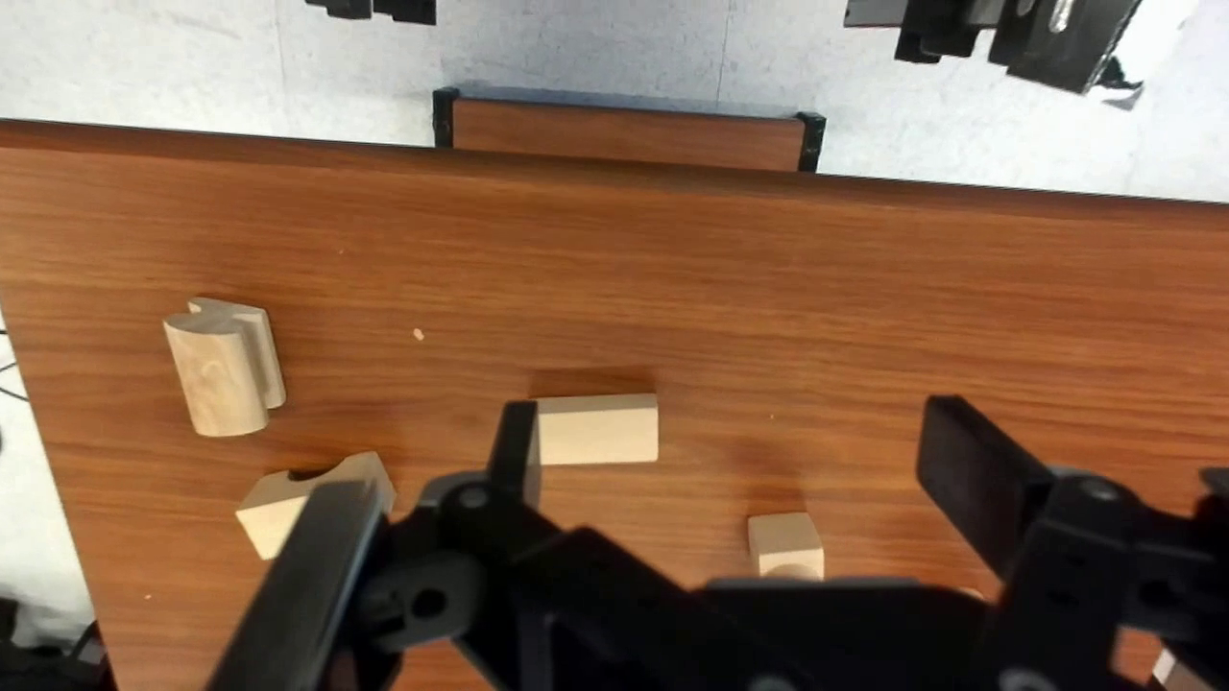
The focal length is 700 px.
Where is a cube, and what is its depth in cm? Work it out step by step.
Location: (786, 541)
Endpoints: (749, 546), (822, 546)
Size in pixels = 822 - 749 = 73 px
True size ≈ 3.4 cm
Distance from the camera = focal length * true size / size in pixels = 700 * 3.4 / 73 = 32.6 cm
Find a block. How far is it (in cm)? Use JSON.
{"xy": [597, 430], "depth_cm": 32.7}
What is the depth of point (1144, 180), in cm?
107.6
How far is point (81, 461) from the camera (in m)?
0.358
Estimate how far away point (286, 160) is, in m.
0.296
